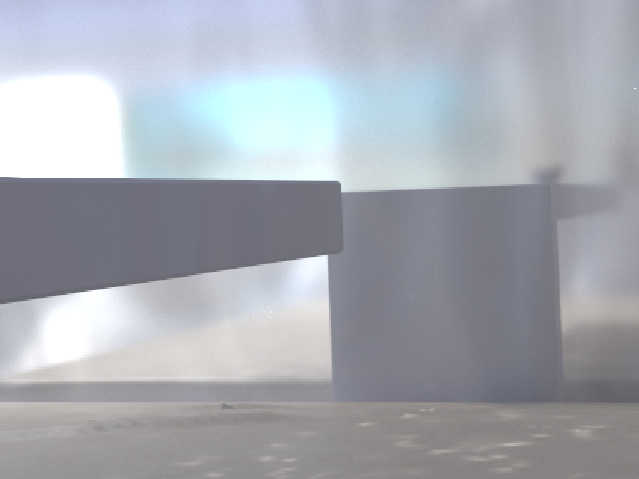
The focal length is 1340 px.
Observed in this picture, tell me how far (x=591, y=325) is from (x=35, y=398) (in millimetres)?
1048

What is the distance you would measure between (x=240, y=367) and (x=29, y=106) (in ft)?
2.15

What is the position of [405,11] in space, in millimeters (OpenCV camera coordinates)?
(151, -401, 2334)

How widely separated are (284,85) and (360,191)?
0.25 metres

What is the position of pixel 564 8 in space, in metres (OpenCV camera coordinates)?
(0.42, -0.40, 2.26)

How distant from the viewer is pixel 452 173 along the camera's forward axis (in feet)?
7.58

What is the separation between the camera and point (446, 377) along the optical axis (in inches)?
92.0

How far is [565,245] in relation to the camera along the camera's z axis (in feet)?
7.50

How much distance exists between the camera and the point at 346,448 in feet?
5.93

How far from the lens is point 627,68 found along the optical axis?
2194 millimetres

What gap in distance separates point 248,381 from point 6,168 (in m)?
0.64

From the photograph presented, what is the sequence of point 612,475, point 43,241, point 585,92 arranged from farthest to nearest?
point 585,92
point 612,475
point 43,241

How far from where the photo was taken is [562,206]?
89.9 inches

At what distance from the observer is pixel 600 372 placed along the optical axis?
7.46ft

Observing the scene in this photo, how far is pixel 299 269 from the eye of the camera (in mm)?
2423

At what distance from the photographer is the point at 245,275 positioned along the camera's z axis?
2.46m

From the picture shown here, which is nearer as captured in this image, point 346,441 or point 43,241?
point 43,241

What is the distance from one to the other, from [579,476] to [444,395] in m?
0.79

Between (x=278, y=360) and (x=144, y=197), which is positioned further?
(x=278, y=360)

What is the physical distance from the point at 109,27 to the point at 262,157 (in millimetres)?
382

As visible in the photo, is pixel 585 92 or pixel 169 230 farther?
pixel 585 92

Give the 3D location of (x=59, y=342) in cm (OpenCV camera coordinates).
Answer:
(-49, 19, 258)

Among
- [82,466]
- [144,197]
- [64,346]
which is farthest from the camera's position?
[64,346]
